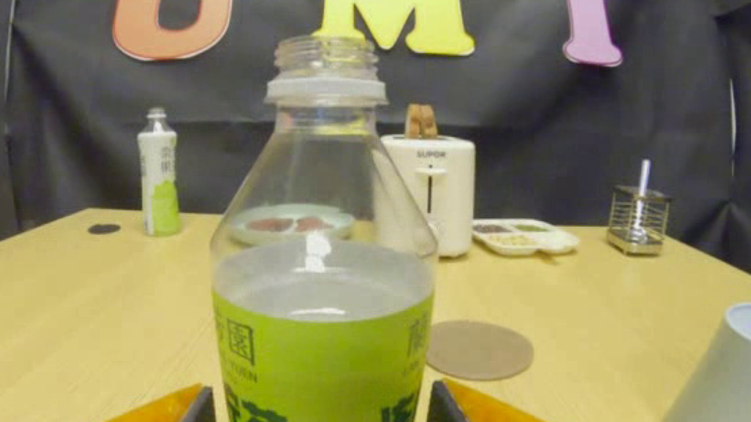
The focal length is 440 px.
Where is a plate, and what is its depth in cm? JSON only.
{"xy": [266, 224], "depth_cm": 10.3}
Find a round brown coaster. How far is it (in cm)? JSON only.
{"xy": [476, 349], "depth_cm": 29.1}
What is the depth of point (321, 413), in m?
0.094
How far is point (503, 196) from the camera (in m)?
0.850
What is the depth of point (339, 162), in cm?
10.7
